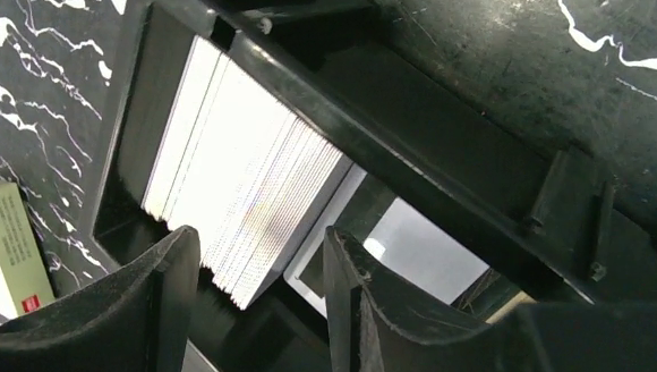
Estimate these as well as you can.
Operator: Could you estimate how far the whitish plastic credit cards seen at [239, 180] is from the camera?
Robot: 163 millimeters.
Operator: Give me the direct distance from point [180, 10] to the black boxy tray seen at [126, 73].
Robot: 31 millimeters.
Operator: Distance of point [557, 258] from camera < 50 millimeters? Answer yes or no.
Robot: No.
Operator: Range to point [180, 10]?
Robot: 123 millimeters.
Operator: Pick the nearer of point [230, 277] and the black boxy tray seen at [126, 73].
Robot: The black boxy tray seen at [126, 73].
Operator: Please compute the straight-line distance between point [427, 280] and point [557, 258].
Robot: 70 millimeters.
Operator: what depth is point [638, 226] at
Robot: 156 millimeters.
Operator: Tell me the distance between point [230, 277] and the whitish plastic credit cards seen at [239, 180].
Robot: 42 millimeters.
